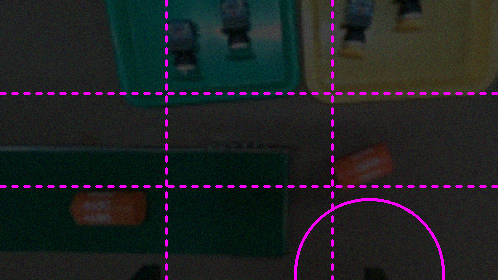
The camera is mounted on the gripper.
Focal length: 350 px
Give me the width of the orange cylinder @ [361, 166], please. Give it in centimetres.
4.6 cm
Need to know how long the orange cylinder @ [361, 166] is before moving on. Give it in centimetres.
8.3 cm
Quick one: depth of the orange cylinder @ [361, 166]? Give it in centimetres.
49.0 cm
